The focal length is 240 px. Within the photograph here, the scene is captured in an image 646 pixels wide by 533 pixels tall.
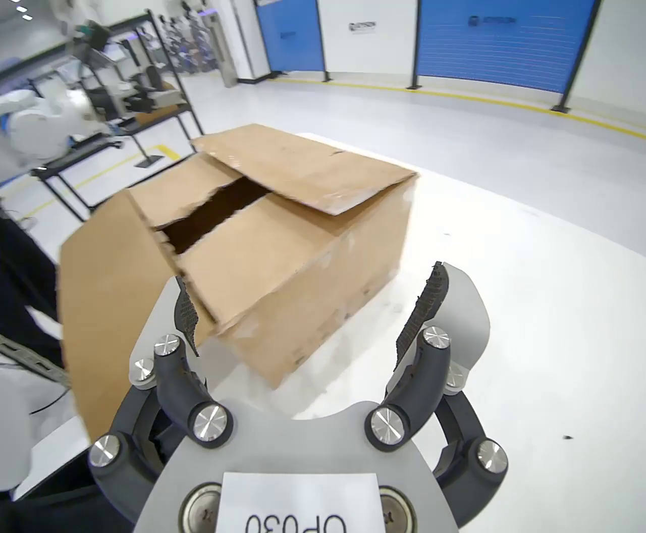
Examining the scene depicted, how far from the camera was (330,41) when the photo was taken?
3056 mm

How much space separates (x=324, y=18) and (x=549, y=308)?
4082mm

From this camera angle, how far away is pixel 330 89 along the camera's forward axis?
3054mm

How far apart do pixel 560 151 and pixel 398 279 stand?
6.517 feet

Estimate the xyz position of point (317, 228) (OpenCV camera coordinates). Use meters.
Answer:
(0.006, -0.027, 0.228)

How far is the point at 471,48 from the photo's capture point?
6.674 feet

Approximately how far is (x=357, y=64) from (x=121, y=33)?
2.917 meters

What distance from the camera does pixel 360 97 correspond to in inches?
105.47

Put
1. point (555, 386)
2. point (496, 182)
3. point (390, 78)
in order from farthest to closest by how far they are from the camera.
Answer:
point (390, 78)
point (496, 182)
point (555, 386)

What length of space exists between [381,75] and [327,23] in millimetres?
987

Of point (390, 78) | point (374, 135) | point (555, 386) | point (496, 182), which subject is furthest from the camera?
point (390, 78)

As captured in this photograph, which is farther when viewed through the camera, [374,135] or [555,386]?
[374,135]

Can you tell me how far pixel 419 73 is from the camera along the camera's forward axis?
99.32 inches

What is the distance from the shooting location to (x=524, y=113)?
1803 mm

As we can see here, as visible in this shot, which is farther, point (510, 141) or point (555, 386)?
point (510, 141)

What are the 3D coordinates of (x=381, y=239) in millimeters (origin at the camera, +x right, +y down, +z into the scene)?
(78, -20, 268)

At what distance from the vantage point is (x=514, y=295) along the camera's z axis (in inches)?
11.91

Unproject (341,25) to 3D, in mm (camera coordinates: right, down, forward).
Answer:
(392, -2867, 2828)

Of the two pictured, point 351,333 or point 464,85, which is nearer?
point 351,333

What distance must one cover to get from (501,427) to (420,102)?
9.339 feet

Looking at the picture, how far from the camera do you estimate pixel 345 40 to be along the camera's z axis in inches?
114.59

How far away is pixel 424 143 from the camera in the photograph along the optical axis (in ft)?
5.933

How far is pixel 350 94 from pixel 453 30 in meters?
1.177
